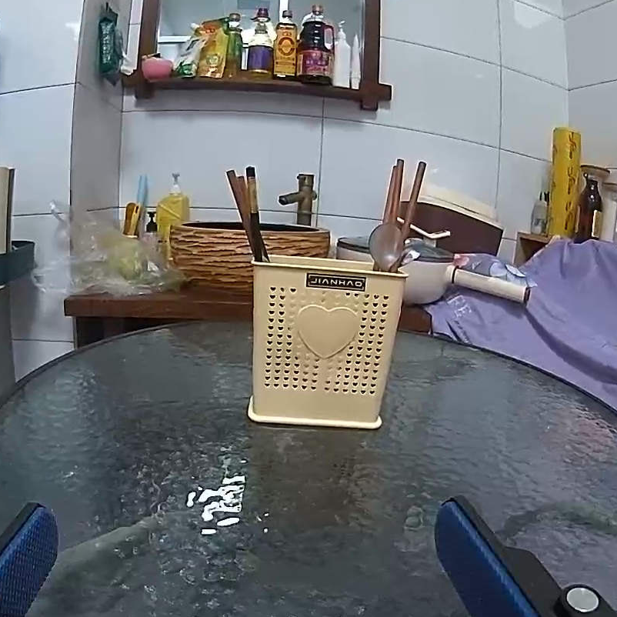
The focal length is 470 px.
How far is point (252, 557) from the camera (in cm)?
28.7
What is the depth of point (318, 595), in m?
0.256
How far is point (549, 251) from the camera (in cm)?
114.0
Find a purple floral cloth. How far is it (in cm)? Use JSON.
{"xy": [605, 299], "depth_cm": 89.3}
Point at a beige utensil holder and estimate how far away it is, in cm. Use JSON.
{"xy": [323, 317], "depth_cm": 42.3}
